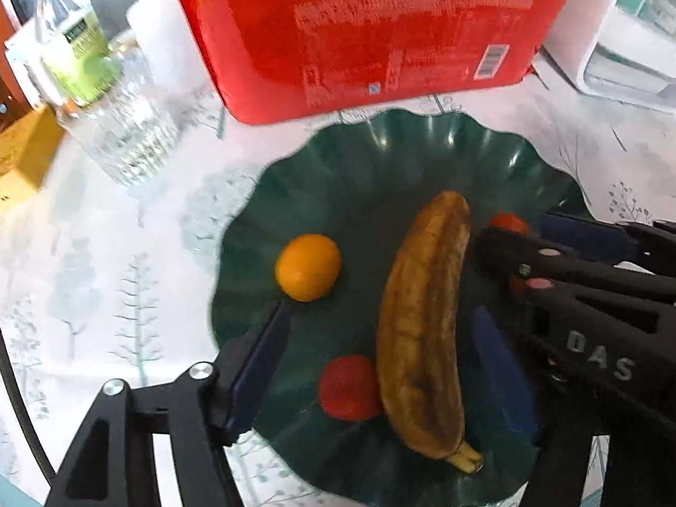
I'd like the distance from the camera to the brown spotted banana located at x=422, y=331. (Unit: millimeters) ~128 millimeters
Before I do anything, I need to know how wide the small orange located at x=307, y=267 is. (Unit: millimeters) ~32 millimeters
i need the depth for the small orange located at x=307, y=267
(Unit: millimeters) ~158 millimeters
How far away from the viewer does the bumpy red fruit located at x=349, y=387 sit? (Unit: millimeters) ~130 millimeters
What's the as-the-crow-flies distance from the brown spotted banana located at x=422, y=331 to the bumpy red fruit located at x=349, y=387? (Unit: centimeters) ~4.1 centimeters
